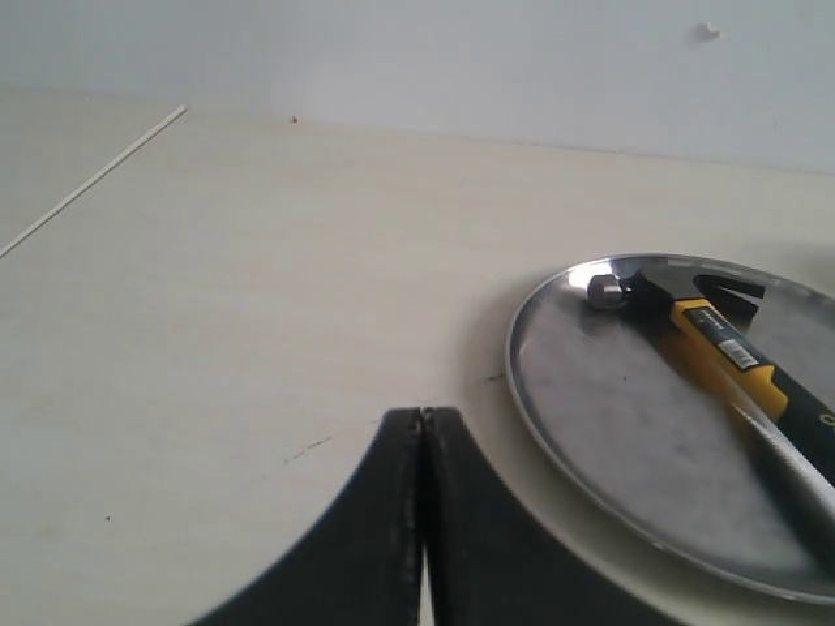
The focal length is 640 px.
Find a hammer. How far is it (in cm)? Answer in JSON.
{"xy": [666, 292], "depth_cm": 42.3}
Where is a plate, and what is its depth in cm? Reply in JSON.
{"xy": [645, 442], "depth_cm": 34.6}
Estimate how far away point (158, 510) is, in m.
0.298
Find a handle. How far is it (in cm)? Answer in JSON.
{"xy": [799, 414], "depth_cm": 33.0}
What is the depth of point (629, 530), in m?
0.297
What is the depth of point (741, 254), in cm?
51.3
